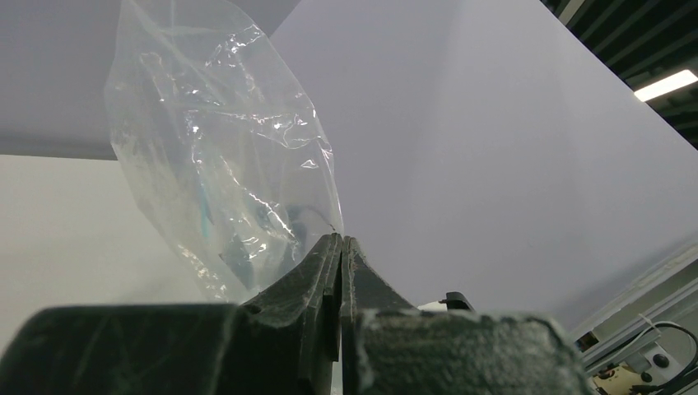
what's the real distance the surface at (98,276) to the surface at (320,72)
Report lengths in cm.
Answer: 64.5 centimetres.
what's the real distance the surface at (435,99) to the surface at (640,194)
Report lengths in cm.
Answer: 49.3 centimetres.
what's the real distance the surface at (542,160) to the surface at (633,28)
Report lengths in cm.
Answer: 256.2 centimetres.
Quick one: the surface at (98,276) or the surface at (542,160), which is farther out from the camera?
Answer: The surface at (542,160).
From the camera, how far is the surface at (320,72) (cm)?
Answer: 90.0 centimetres.
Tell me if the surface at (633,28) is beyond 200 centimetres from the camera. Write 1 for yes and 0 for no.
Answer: 1
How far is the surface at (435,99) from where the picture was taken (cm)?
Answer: 85.1 centimetres.
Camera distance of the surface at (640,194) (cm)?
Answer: 76.6 centimetres.
